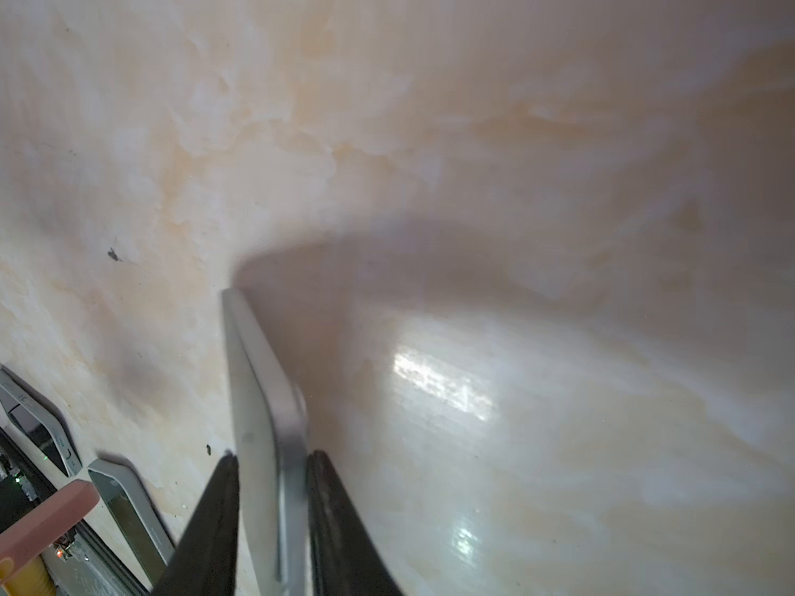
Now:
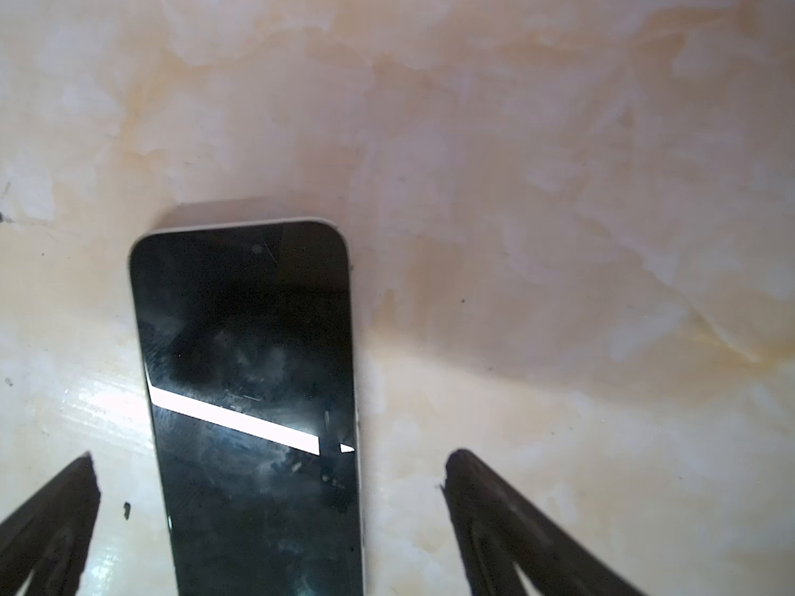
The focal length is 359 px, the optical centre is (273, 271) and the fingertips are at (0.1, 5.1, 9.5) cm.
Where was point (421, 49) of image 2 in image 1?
[380, 132]
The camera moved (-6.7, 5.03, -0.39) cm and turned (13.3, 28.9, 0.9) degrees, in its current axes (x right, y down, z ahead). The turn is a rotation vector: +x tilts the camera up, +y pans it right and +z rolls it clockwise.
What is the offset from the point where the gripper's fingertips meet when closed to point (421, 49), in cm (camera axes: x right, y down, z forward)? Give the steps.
Match in image 1: (380, 132)
Lens distortion: small
Corrected for the turn = (380, 132) rotated by (-13.3, -28.9, -0.9) degrees = (192, 224)
Disparity in x = 192 - 421 = -229 px
Pixels from centre = 192 - 273 = -81 px
Depth = (focal length * move right - pixels from centre * move ahead) / disparity = (359 * (-6.7) - (-81) * (-0.39)) / (-229) = (-2405.3 - 31.59) / (-229) = -2436.89 / (-229) = 10.6 cm
Right of the camera: about 4.4 cm
Down from the camera: about -6.1 cm
From the fingertips = (right, down, depth) - fingertips = (4.4, -6.1, 10.6) - (0.1, 5.1, 9.5) = (4.3, -11.2, 1.1) cm
Would closing now pinch that exact spot? no
